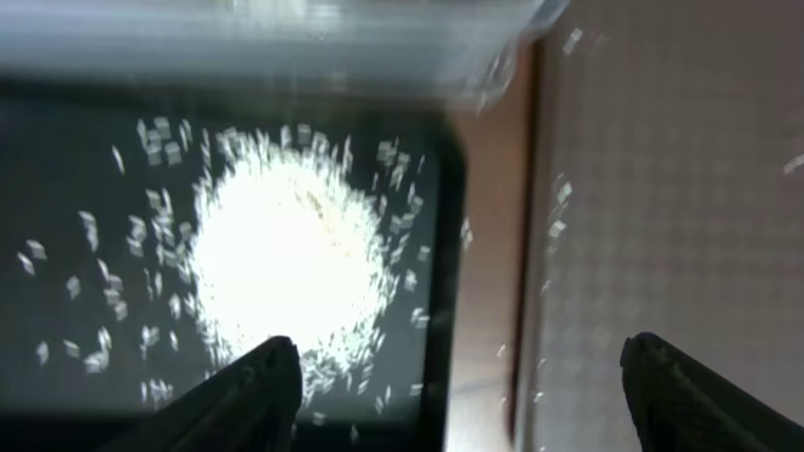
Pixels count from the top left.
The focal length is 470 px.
With respect to the gripper tips, the lateral displacement of the black tray @ (63, 408) is 20.3 centimetres left.
The fingertips would come level with the black tray @ (63, 408) after a forward move of 9.4 centimetres.
